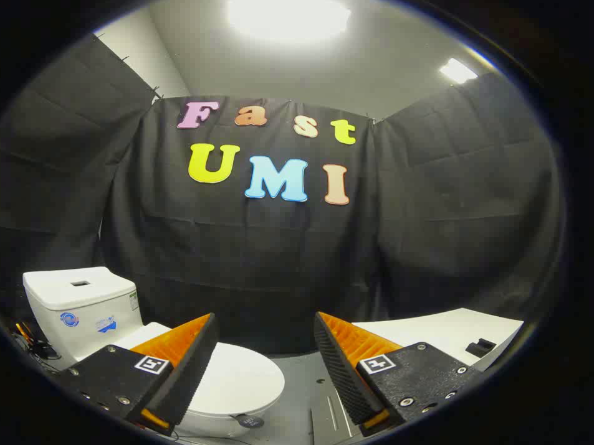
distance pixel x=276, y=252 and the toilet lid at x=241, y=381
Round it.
32 inches
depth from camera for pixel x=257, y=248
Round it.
42 inches
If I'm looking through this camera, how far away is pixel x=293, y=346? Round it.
43 inches
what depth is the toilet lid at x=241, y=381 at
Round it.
12 inches
